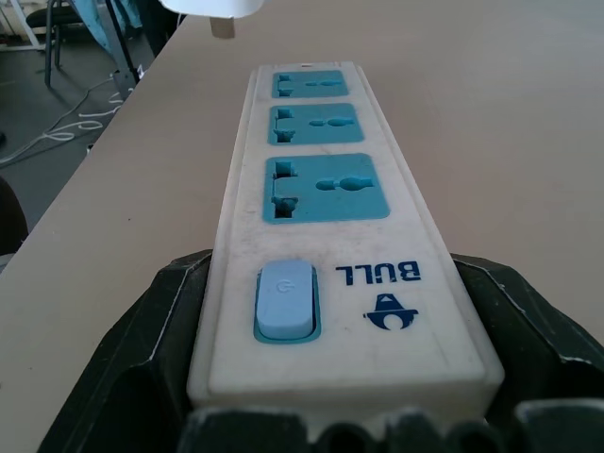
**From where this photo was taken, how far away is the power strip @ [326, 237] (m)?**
around 0.090 m

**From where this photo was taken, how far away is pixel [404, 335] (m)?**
around 0.069 m

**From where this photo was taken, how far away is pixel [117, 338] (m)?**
around 0.062 m

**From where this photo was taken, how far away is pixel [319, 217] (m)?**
around 0.096 m

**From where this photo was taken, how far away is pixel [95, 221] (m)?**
around 0.167 m

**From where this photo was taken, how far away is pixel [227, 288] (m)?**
around 0.078 m

